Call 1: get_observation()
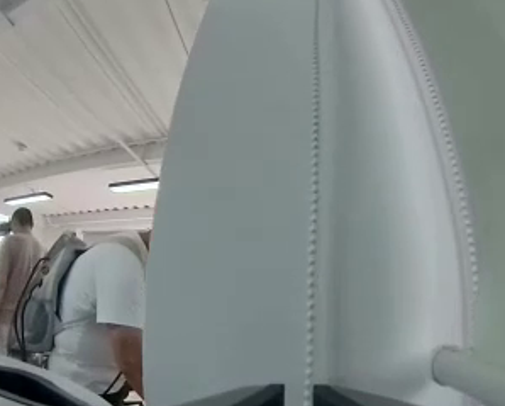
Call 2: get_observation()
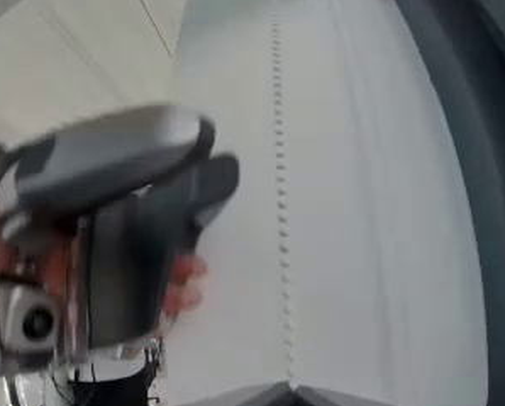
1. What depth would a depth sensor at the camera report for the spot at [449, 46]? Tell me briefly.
16.6 cm.
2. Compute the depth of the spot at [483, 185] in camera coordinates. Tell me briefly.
It's 13.6 cm away.
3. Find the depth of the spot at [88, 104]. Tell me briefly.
The camera is 228.9 cm from the spot at [88, 104].
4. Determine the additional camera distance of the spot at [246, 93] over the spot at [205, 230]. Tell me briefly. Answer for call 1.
By about 3.1 cm.
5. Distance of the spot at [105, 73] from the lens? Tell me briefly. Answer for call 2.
It's 199.9 cm away.
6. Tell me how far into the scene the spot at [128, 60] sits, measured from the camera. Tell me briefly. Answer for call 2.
191.0 cm, roughly.
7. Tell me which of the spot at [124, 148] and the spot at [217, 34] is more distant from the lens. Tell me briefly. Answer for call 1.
It's the spot at [124, 148].
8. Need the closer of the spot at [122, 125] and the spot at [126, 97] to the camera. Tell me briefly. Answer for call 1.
It looks like the spot at [126, 97] is nearer.
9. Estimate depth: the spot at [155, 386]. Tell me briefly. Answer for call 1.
Close to 13.3 cm.
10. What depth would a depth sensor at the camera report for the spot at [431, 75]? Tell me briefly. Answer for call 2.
That's 19.0 cm.
